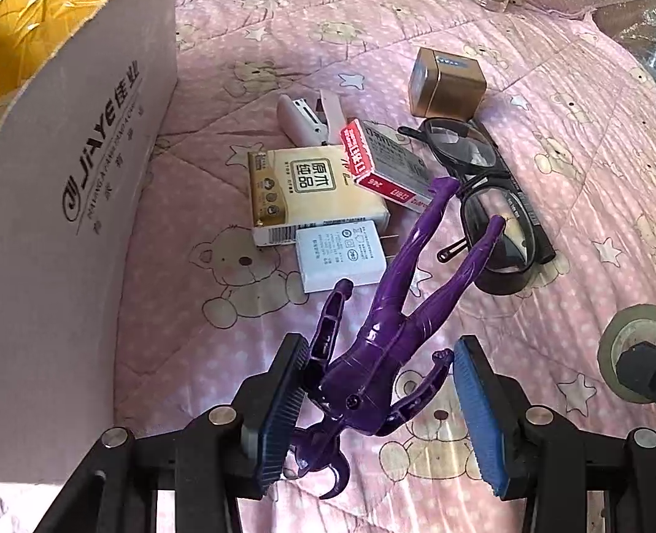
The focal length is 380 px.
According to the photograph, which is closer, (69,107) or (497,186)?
(69,107)

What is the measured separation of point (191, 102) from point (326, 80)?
0.379ft

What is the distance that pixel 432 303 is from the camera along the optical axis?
0.120m

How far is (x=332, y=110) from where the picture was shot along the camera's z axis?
0.245 metres

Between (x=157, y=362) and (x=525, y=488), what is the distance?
0.167 metres

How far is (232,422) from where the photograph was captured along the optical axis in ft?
0.253

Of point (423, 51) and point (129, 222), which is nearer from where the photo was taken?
point (129, 222)

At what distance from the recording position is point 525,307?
206mm

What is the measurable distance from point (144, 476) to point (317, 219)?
153mm

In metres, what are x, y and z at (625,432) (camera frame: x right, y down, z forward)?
(0.181, 0.110, 0.165)

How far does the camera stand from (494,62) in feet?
1.191

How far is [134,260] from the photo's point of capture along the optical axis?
0.196m

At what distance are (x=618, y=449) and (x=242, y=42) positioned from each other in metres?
0.399

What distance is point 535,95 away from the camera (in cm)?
33.7

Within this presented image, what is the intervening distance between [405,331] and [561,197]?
9.22 inches

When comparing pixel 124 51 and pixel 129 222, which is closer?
pixel 124 51

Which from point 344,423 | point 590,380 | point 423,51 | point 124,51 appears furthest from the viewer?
point 423,51

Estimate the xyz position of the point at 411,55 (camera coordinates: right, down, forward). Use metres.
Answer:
(0.081, -0.218, 0.339)

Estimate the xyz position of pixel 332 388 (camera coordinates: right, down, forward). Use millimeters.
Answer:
(1, 34, 101)

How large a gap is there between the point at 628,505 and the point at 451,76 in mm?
286

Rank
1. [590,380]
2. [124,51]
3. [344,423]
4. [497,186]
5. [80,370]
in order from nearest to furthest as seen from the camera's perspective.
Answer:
[344,423] < [80,370] < [124,51] < [590,380] < [497,186]

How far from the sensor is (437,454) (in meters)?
0.161

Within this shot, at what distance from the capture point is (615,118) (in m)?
0.358
